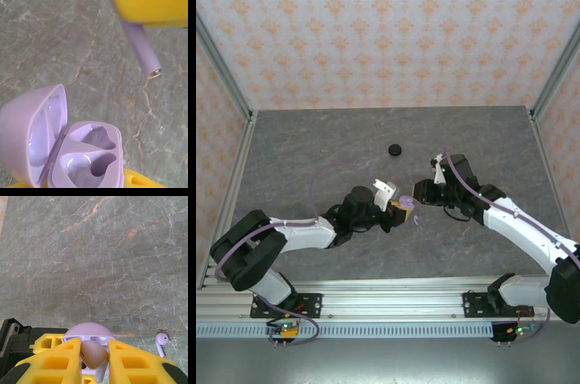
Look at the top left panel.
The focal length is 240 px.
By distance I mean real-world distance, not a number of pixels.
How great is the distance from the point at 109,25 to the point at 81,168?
316 millimetres

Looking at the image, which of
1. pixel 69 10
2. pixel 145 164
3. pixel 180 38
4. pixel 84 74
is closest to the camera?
pixel 145 164

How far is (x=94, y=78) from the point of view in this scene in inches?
11.17

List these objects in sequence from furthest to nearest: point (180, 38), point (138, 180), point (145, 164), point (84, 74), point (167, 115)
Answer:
point (180, 38), point (167, 115), point (84, 74), point (145, 164), point (138, 180)

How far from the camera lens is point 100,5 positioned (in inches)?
15.20

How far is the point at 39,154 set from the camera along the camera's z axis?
68 millimetres

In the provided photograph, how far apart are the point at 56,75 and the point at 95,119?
63mm

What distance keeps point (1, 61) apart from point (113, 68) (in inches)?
5.49

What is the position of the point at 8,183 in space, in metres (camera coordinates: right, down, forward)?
(-0.064, 0.067, 0.178)

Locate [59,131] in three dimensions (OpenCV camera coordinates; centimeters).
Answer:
(-1.3, 1.4, 9.0)

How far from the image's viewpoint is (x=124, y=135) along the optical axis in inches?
10.09

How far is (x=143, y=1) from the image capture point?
0.203ft

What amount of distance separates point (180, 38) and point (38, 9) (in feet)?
0.868

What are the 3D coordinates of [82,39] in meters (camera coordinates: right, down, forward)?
(-0.015, -0.071, 0.315)

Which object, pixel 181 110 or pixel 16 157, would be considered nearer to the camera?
pixel 16 157

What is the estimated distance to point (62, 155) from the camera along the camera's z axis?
2.78 inches

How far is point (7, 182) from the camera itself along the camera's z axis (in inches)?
7.01

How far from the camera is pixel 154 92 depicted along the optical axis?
0.321 m

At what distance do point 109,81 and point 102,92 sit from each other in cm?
2.2

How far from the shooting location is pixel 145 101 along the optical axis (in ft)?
0.993

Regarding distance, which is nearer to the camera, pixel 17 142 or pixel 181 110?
pixel 17 142

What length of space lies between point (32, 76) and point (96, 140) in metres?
0.168

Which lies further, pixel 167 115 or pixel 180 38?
pixel 180 38
